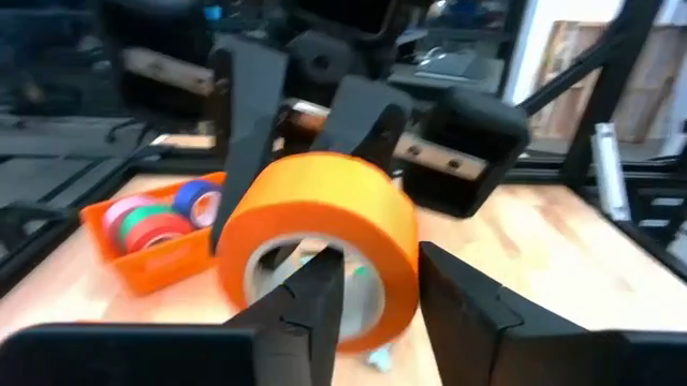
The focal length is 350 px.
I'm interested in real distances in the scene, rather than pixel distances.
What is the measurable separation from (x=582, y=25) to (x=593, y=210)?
321.6 cm

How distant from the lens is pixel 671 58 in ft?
8.949

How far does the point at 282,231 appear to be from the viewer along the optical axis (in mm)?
86

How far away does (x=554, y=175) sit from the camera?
0.596 meters

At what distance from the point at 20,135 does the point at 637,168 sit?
3.846m

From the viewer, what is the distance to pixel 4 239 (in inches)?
15.55

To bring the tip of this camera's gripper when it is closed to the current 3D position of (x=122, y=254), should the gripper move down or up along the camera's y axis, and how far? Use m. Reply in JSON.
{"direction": "down", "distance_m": 0.038}

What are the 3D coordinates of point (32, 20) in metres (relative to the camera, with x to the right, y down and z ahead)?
(-1.461, -0.818, 1.604)

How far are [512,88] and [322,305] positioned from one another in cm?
361.5

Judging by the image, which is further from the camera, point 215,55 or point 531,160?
point 531,160

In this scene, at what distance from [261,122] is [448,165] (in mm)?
89

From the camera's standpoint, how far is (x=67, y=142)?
107.05 inches

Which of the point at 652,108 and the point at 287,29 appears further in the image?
the point at 652,108

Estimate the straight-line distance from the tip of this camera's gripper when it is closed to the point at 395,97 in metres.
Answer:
0.063

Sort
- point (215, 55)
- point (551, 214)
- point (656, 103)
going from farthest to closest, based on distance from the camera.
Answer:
1. point (656, 103)
2. point (551, 214)
3. point (215, 55)

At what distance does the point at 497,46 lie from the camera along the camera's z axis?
10.265 feet

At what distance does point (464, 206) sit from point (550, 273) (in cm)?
28.7

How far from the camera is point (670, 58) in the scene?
8.959 feet

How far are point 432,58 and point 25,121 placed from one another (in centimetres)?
353.6

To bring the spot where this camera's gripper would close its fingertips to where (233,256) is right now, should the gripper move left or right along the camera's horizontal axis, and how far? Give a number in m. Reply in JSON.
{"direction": "left", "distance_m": 0.040}

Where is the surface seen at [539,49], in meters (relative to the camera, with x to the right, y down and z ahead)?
(1.666, -1.268, 2.974)

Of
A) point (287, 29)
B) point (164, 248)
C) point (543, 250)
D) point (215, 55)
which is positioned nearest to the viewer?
point (215, 55)

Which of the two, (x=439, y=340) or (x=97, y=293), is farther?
(x=97, y=293)

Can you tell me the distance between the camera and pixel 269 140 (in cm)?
12.0

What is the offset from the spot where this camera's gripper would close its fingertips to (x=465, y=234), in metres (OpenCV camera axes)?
(0.145, 0.031, 0.345)

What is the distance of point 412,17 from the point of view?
154 millimetres

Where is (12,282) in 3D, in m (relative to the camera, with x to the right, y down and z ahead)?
(-0.323, 0.083, 0.333)
